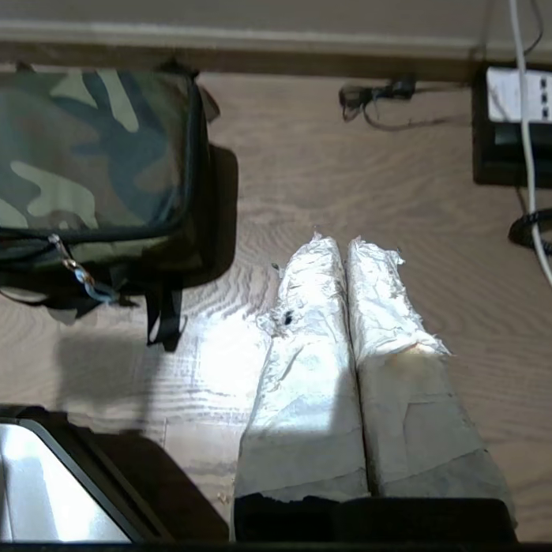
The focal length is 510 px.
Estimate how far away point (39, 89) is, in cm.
54.1
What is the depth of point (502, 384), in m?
0.643
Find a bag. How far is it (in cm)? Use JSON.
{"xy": [48, 190], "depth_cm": 52.6}
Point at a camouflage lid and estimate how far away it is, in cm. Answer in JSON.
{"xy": [38, 151], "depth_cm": 53.1}
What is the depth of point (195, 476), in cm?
62.4
